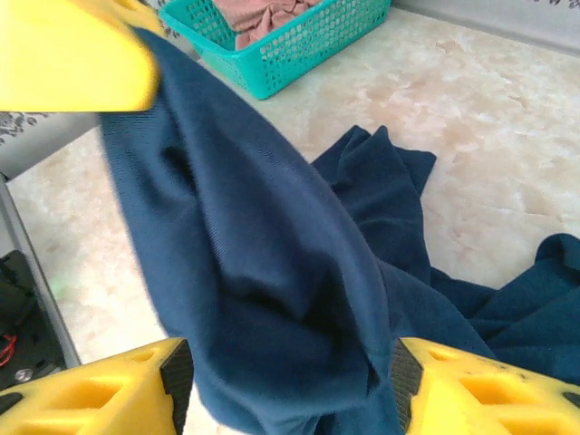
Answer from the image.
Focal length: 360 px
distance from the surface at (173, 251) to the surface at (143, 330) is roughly 0.309 m
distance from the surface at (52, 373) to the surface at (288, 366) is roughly 0.348 m
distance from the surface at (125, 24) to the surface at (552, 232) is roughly 0.396 m
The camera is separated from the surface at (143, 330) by 0.377 m.
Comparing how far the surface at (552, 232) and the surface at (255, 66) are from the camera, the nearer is the surface at (552, 232).
